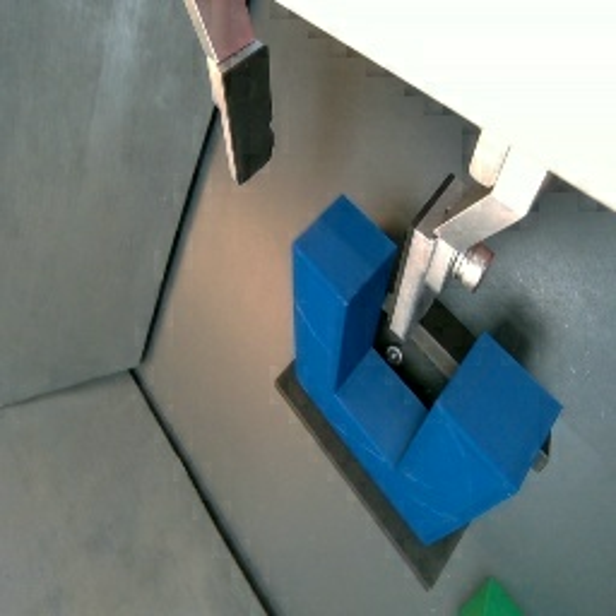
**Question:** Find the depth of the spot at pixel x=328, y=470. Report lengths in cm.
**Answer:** 26 centimetres from the camera.

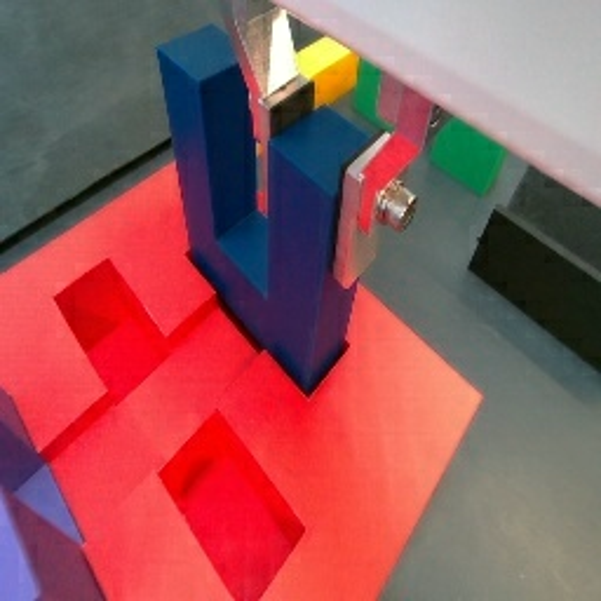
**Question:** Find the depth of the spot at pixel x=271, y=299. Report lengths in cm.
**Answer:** 18 centimetres from the camera.

